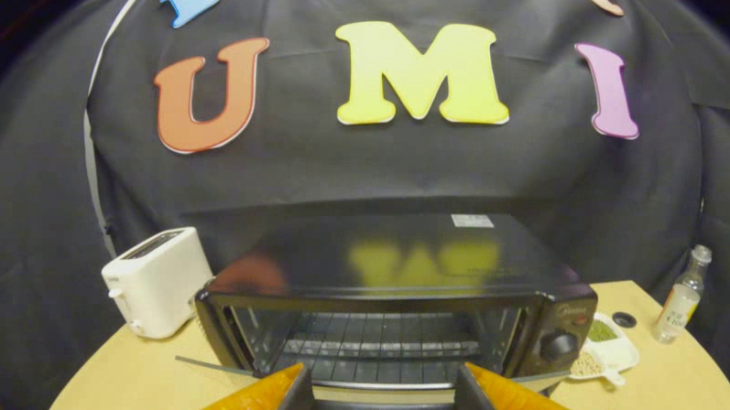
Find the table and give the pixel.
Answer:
(672, 390)

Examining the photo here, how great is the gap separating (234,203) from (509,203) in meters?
0.615

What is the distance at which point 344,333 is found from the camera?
0.351m

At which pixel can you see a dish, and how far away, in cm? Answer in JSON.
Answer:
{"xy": [604, 349], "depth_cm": 26.7}

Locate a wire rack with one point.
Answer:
(379, 347)

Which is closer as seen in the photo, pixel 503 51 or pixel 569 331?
pixel 569 331

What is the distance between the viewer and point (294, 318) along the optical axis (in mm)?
356

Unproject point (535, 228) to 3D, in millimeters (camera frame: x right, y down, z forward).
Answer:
(386, 46, 592)

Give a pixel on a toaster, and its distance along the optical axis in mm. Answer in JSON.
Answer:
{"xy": [157, 282], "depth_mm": 384}

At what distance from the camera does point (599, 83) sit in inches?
19.60

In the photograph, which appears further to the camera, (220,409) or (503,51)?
(503,51)

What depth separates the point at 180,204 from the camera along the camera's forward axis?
0.638 m

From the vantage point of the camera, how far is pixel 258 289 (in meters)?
0.212

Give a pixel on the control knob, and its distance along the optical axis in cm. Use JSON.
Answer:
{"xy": [558, 345], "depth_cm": 16.6}

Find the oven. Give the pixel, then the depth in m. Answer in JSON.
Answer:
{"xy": [397, 294], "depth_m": 0.193}

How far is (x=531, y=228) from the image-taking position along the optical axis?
1.946 ft

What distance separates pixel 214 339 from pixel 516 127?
2.216 feet

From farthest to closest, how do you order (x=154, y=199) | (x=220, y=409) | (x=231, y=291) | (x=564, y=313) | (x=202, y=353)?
1. (x=154, y=199)
2. (x=202, y=353)
3. (x=231, y=291)
4. (x=564, y=313)
5. (x=220, y=409)

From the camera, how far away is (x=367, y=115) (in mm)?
598

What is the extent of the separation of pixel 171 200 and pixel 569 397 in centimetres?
90.7

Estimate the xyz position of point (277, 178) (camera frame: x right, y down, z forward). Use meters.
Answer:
(-0.191, -0.073, 0.624)

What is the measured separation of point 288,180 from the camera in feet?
2.045

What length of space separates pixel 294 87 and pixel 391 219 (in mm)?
426
